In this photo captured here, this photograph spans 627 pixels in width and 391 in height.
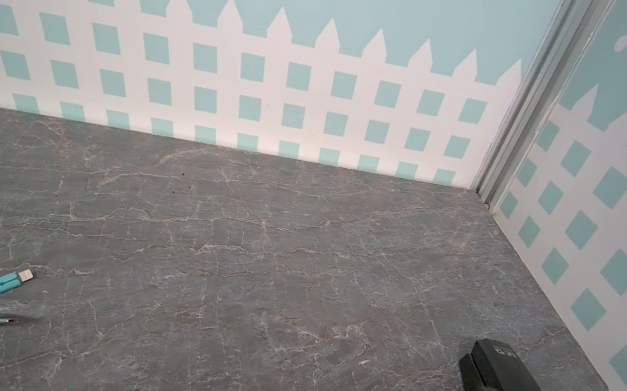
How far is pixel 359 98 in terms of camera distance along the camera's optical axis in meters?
0.482

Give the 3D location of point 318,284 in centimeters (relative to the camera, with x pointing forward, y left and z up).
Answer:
(28.6, -0.4, -7.2)

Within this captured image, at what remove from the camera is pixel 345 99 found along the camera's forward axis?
0.483m

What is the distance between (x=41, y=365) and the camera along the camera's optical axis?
193 millimetres

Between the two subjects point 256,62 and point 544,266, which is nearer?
point 544,266

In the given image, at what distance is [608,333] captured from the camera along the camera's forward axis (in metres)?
0.304

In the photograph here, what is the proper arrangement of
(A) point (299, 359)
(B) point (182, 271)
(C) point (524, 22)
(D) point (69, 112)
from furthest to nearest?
(D) point (69, 112), (C) point (524, 22), (B) point (182, 271), (A) point (299, 359)

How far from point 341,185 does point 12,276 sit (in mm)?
325

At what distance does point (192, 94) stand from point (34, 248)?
27.8 centimetres

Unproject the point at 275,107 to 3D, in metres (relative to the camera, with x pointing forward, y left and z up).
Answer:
(0.488, 0.054, 0.114)

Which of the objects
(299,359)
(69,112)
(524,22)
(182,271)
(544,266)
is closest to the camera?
(299,359)

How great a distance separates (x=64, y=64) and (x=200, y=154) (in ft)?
0.706

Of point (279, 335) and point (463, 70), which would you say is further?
point (463, 70)

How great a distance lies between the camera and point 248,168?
1.392 ft

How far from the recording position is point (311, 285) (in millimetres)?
285

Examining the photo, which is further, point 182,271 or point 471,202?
point 471,202

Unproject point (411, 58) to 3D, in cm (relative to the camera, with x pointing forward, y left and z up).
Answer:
(46.0, -12.8, 16.5)

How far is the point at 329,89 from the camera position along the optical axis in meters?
0.477

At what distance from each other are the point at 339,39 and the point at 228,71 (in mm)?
151

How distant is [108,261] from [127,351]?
83 mm

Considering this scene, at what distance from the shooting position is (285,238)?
32.9 centimetres

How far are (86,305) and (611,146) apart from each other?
0.488 meters

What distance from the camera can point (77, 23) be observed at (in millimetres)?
432
